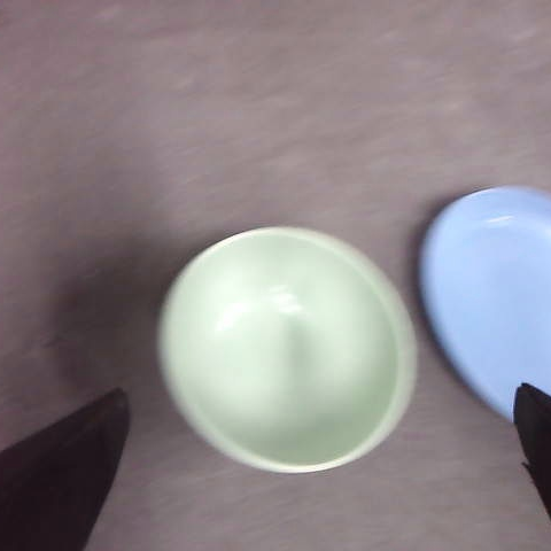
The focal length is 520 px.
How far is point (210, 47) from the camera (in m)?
0.421
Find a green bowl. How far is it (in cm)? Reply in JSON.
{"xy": [287, 347], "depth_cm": 33.9}
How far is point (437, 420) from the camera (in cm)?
34.6
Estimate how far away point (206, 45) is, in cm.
42.1
